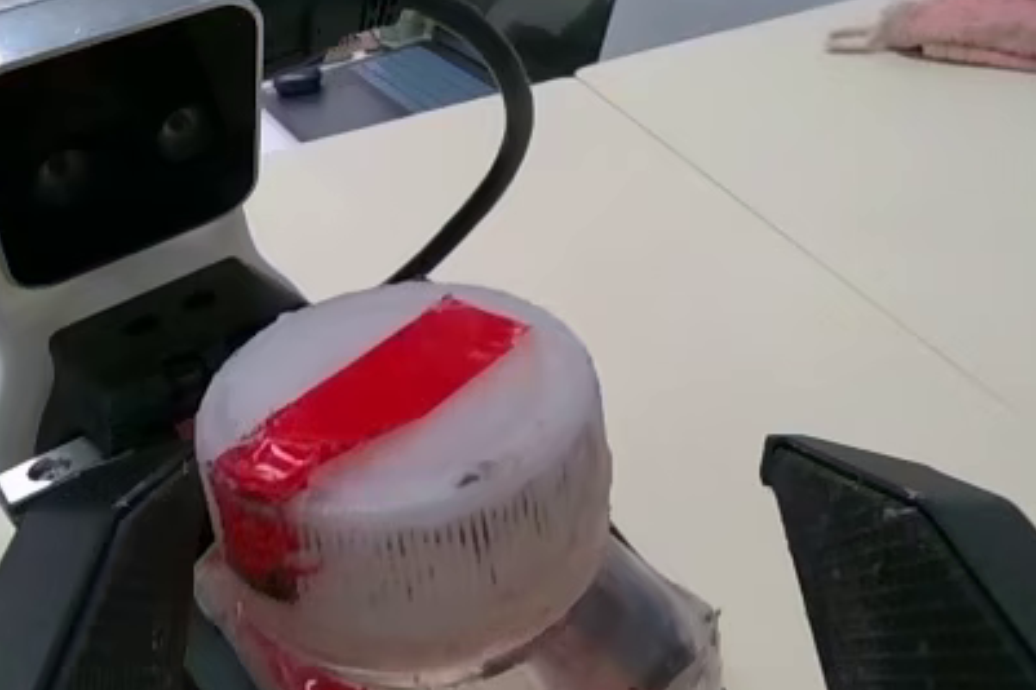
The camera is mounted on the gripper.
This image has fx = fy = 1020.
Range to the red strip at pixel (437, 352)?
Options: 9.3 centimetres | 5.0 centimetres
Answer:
9.3 centimetres
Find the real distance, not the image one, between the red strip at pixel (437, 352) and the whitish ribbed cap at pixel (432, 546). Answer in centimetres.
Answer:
1.9 centimetres
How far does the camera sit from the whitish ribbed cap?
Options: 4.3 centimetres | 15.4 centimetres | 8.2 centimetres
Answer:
8.2 centimetres
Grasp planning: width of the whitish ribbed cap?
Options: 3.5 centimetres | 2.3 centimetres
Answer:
3.5 centimetres
